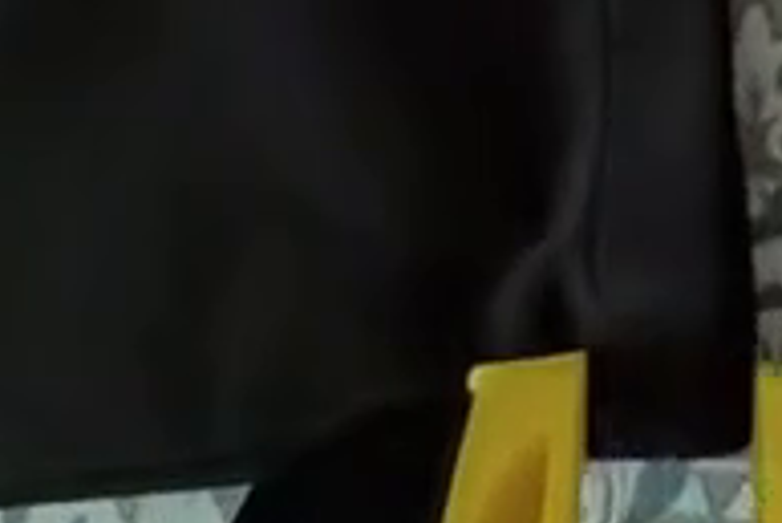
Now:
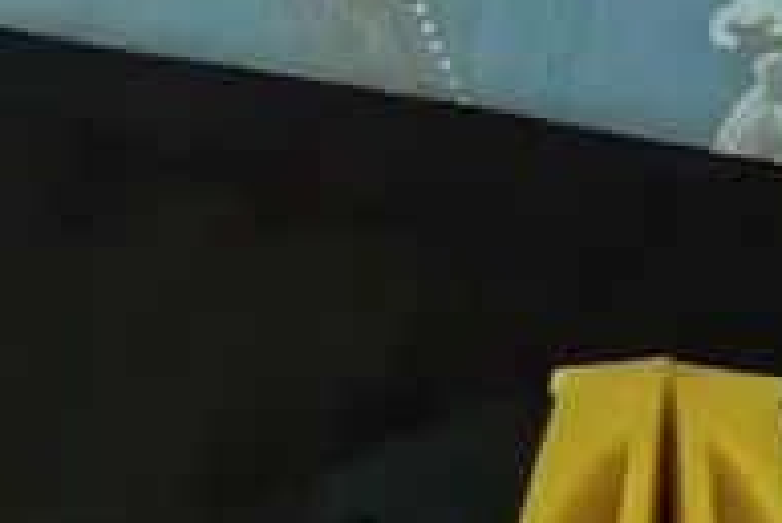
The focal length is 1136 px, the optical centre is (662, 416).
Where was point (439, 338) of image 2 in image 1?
out of view
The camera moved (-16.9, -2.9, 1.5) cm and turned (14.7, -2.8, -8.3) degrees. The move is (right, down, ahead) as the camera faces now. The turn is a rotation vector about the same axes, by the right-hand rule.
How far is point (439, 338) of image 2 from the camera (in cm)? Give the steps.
Same point in image 1: out of view, so can't triangulate
Depth ≈ 23.7 cm
